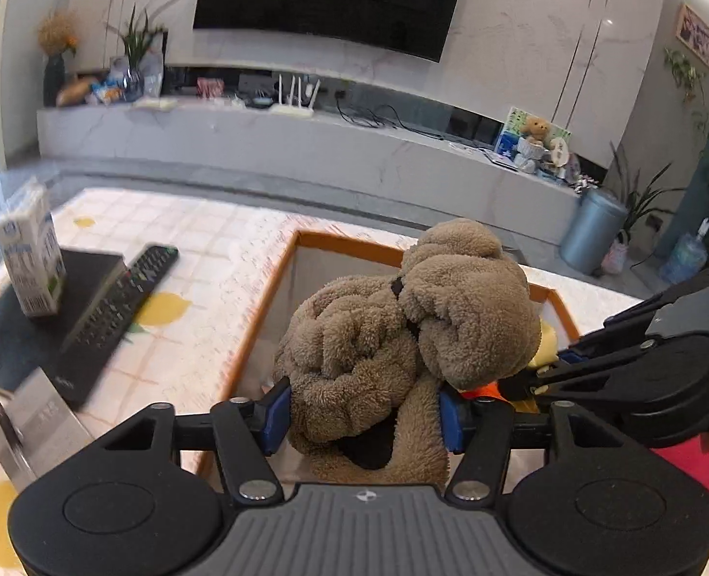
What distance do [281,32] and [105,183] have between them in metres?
1.05

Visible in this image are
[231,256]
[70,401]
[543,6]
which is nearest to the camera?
[70,401]

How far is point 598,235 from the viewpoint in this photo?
143.5 cm

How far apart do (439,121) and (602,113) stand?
93.5 centimetres

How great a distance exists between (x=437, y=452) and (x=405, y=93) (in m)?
1.78

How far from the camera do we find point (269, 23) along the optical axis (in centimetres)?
129.9

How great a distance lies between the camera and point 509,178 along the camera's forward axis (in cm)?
153.8

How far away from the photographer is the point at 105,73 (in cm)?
141.8

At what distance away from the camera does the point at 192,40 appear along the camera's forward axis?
1396 millimetres

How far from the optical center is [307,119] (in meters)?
1.46

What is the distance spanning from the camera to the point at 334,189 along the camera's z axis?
1627 millimetres

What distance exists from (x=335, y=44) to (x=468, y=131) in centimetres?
78.4

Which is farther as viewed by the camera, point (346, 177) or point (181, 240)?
point (346, 177)

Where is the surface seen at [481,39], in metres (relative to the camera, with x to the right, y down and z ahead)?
(0.585, -1.177, 1.349)

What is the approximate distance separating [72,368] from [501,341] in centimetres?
31.5

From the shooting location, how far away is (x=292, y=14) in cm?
127.4

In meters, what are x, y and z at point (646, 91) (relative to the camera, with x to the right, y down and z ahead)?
(1.617, -1.121, 1.318)

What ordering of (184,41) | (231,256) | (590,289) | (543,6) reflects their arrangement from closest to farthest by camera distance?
(231,256), (590,289), (543,6), (184,41)

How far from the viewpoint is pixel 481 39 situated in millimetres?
1352

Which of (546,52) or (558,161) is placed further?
(558,161)

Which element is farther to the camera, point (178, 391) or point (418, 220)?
point (418, 220)

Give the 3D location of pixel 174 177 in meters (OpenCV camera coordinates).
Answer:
(-0.815, -0.499, 1.455)

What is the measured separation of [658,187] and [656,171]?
10.8 centimetres
